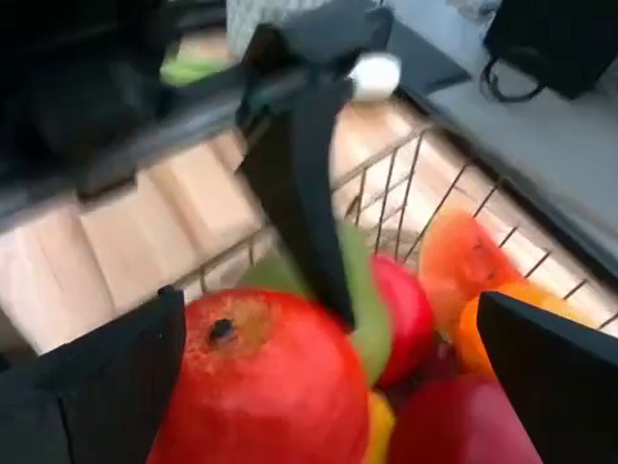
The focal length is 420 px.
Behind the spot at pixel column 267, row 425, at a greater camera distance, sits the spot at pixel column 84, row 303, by 8.6 inches.
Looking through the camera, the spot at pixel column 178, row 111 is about 5.1 inches away.
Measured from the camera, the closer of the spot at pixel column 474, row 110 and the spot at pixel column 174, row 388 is the spot at pixel column 174, row 388.
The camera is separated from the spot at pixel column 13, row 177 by 4.2 inches.
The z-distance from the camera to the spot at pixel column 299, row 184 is 5.2 inches.
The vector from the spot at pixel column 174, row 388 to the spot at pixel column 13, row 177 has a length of 2.7 inches.
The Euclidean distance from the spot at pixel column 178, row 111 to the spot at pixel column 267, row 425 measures 3.7 inches.
